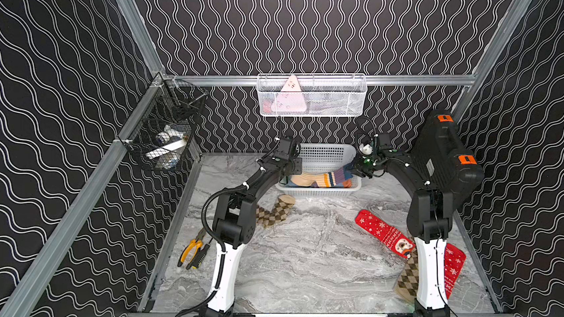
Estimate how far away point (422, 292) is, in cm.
67.3
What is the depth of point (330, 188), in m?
1.07
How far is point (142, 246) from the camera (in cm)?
84.7
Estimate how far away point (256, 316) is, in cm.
78.9
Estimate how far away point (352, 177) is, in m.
1.02
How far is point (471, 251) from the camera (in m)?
0.97
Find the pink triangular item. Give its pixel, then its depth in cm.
(291, 98), 87.8 cm
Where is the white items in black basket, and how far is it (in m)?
(168, 153), 0.744 m
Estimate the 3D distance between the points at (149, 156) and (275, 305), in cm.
61.3
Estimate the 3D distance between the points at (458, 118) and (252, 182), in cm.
94.2
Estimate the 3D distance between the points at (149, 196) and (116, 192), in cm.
16.1
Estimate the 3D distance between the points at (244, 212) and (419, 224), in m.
0.44
